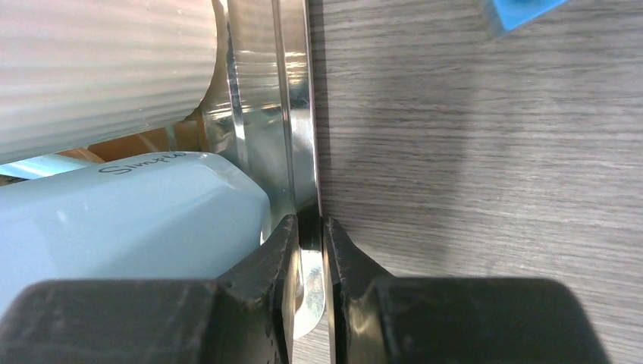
Of the two, pixel column 218, row 16 and the light blue cup at column 129, row 220, the farther is pixel column 218, row 16.
As the crow flies, pixel column 606, row 287 to the light blue cup at column 129, row 220 is 16 centimeters.
The camera sees pixel column 606, row 287 at a depth of 11 centimeters.
The camera sees pixel column 217, row 161 at a depth of 13 centimeters.
From the viewpoint of this photo, pixel column 175, row 258 is 9 centimeters away.
The depth at pixel column 443, row 259 is 13 centimeters.
